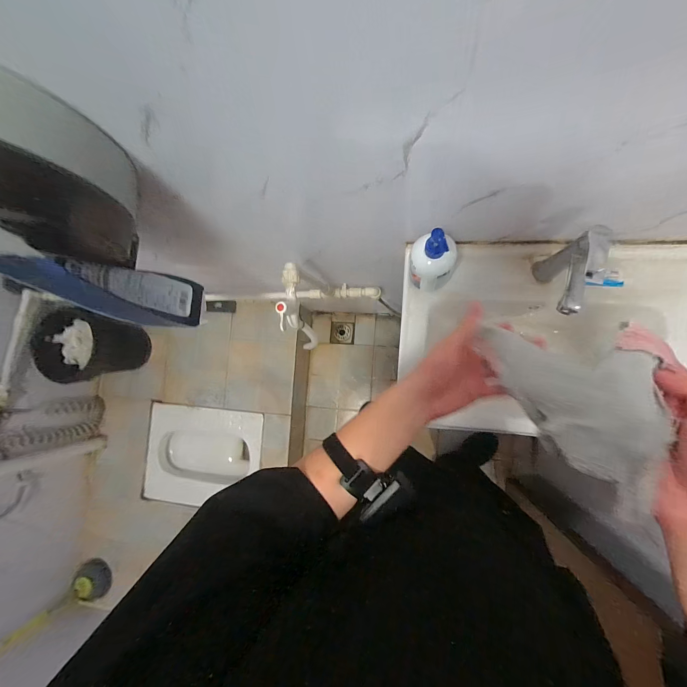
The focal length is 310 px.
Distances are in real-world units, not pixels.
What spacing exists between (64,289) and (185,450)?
104.4 centimetres

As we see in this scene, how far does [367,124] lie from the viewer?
796 millimetres

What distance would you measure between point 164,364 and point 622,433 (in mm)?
1515

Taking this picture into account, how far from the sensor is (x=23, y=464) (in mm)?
1103

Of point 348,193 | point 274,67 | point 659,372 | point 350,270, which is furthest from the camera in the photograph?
point 350,270

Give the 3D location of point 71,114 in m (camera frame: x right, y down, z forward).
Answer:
(-0.300, -0.253, 0.339)

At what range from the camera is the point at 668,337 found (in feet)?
1.772

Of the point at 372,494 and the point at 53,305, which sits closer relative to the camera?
the point at 372,494

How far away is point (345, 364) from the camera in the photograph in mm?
1442

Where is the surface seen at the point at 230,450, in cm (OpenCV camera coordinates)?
(-52.8, 50.0, 143.7)

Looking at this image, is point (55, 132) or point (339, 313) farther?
point (339, 313)

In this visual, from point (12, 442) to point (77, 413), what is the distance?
19.6cm

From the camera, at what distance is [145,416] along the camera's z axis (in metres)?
1.338

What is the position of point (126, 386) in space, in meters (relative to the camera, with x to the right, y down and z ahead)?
(-0.934, 0.184, 1.324)

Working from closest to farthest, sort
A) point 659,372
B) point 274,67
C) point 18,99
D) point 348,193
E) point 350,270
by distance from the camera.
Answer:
point 659,372
point 18,99
point 274,67
point 348,193
point 350,270

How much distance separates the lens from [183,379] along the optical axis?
137.5cm

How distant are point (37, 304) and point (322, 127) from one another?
1.169 metres

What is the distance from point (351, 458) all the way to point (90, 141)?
1.548 ft

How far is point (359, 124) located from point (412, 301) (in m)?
0.519

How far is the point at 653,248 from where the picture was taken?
0.530 meters

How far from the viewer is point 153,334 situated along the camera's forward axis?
131.1 centimetres

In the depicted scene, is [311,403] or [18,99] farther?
[311,403]

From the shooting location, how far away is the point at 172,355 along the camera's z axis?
4.498 feet
